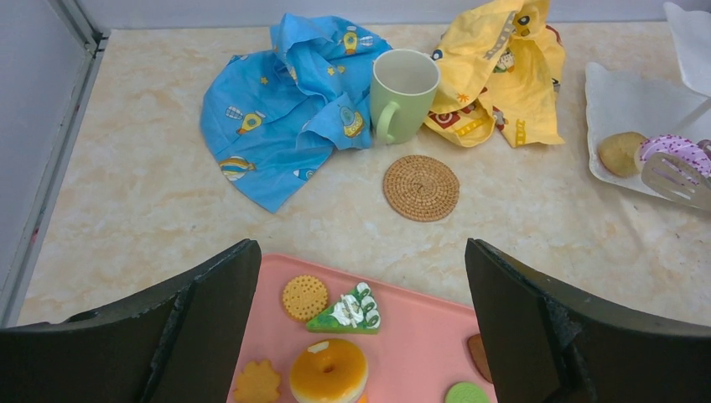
- Is the pale green mug more likely than the blue cloth near (285,105) to fit entirely within the robot hand?
- Yes
- Suppose a gap were cut just big enough for the blue cloth near (285,105) to drop through. Could the pale green mug be dropped through it?
- Yes
